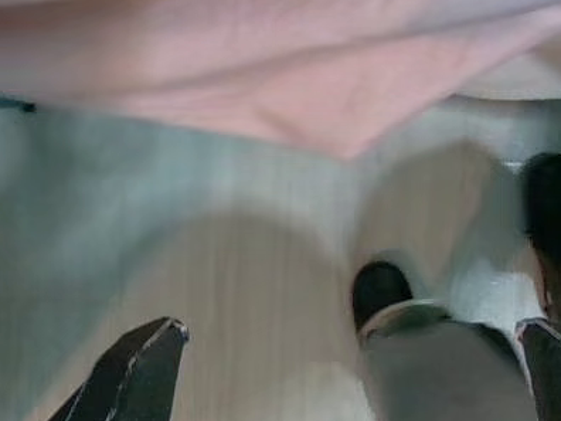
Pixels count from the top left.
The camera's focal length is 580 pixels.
The distance between the lens and the surface at <369, 298> is 59.7 cm.
The actual distance between the surface at <516, 268> and the surface at <157, 291> is close to 38.8 cm.
Along the camera's viewing axis, the surface at <516, 268> is 60.3 cm out.
The image puts the surface at <68, 146> at a depth of 62.5 cm.
The vector from the surface at <369, 298> to the surface at <247, 162> has a length of 19.1 cm.
From the lens, the surface at <227, 214> is about 62.4 cm away.
The actual distance between the surface at <227, 214> and the surface at <68, 146> is close to 18.0 cm.
As far as I can tell, the surface at <223, 231> is 62.7 cm from the camera.
